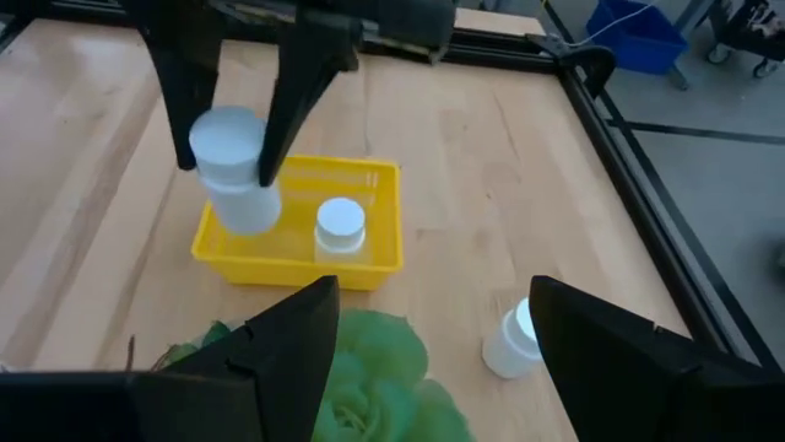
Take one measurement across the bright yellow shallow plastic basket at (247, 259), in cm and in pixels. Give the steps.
Actual size ≈ 11.3 cm
Edge pixels: (295, 285), (302, 156)
Size in pixels = sqrt((302 - 295)^2 + (285 - 156)^2) = 129 px
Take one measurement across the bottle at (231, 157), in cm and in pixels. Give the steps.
Actual size ≈ 6.9 cm
Edge pixels: (221, 107), (248, 234)
Size in pixels = sqrt((248 - 221)^2 + (234 - 107)^2) = 130 px
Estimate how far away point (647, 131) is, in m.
2.053
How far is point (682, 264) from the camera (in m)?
0.398
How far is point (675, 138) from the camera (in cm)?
206.2
